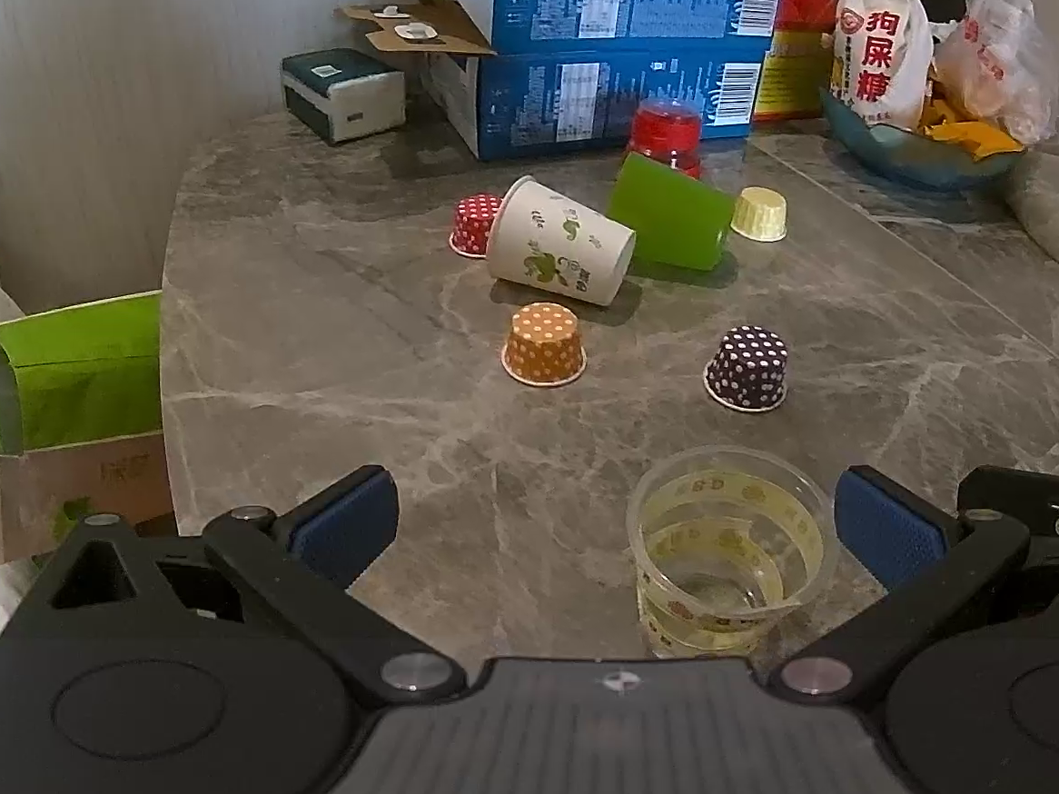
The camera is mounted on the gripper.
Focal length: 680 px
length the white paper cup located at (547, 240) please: 87 millimetres.
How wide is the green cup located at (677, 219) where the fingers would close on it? 83 millimetres, roughly.
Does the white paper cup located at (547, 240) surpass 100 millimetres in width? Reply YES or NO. NO
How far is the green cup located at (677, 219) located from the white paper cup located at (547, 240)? I'd say 98 millimetres.
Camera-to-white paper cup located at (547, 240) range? Maybe 414 millimetres.
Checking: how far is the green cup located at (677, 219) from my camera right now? Depth: 459 millimetres.
